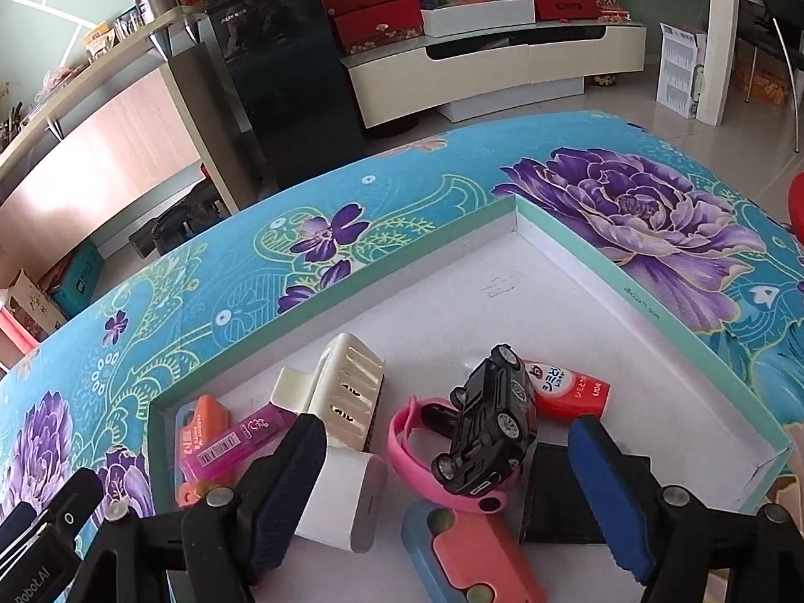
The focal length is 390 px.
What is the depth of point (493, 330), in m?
0.220
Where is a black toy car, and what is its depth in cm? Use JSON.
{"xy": [490, 427], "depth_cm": 12.2}
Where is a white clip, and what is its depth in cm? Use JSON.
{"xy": [346, 389], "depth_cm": 16.8}
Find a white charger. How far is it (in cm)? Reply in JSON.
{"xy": [346, 496], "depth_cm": 13.3}
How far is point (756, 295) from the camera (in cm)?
19.4
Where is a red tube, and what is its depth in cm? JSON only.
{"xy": [565, 389], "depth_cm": 16.8}
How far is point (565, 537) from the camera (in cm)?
12.5
